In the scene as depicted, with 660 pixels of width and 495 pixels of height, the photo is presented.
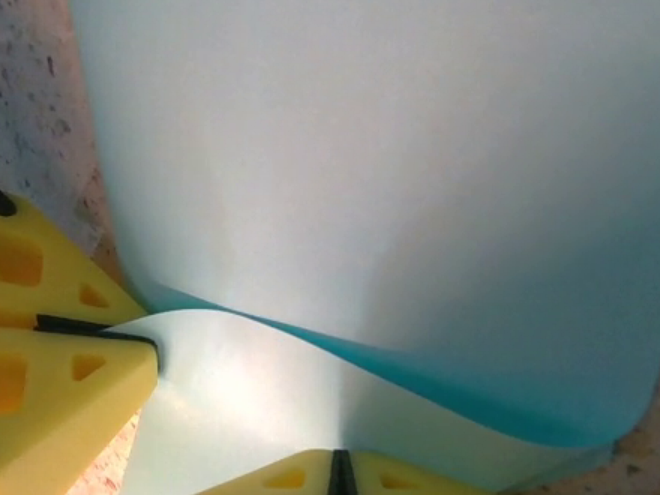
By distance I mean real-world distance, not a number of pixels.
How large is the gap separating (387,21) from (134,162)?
58 millimetres

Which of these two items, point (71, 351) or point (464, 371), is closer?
point (464, 371)

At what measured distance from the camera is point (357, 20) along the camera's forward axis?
70mm

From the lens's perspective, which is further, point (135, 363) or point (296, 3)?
point (135, 363)

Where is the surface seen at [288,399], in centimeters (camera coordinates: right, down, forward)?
(-0.7, 2.5, 9.6)

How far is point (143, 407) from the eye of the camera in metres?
0.120

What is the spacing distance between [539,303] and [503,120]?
2.1cm

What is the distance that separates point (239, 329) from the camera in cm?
9.9

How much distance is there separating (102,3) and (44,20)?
2.0 cm

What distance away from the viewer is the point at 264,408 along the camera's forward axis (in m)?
0.100

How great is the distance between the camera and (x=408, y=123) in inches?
2.75

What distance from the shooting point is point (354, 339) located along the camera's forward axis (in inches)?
3.34

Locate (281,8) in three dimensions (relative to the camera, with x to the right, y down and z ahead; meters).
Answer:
(-0.006, -0.031, 0.077)

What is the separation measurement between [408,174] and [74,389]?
6.2cm

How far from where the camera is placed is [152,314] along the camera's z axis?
0.379 ft

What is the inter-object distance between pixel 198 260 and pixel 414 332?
0.139ft

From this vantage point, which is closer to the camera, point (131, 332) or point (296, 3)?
point (296, 3)

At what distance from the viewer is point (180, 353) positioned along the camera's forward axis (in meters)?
0.107

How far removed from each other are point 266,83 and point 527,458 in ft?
0.196

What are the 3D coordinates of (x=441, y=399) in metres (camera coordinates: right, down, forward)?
(0.015, 0.020, 0.078)

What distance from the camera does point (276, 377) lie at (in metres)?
0.096
